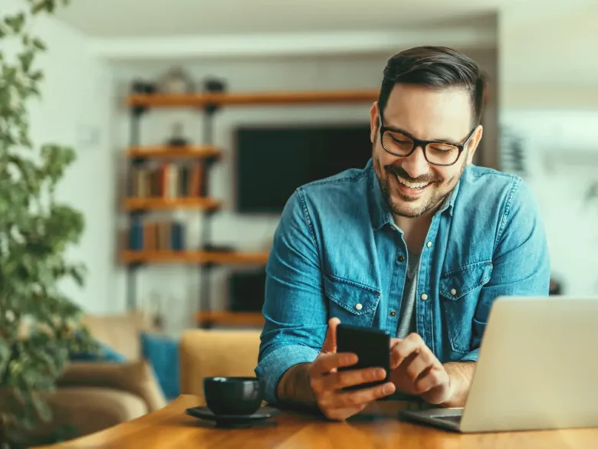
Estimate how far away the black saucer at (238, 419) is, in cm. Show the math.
Endpoints: (185, 412), (279, 413)
Physical size ≈ 12.2 cm
Apparent size = √((279 − 185)² + (413 − 412)²) = 94 px
Focal length ≈ 880 px
Distance = focal length × physical size ÷ apparent size = 880 × 12.2 ÷ 94 = 114.2 cm
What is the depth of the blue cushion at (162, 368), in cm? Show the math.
Endpoints: (165, 336), (167, 399)
Physical size ≈ 34.0 cm
Apparent size = √((167 − 165)² + (399 − 336)²) = 63 px
Distance = focal length × physical size ÷ apparent size = 880 × 34.0 ÷ 63 = 474.9 cm
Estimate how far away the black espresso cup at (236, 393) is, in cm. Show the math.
Endpoints: (204, 395), (262, 395)
Physical size ≈ 7.6 cm
Apparent size = 262 − 204 = 58 px
Distance = focal length × physical size ÷ apparent size = 880 × 7.6 ÷ 58 = 115.3 cm
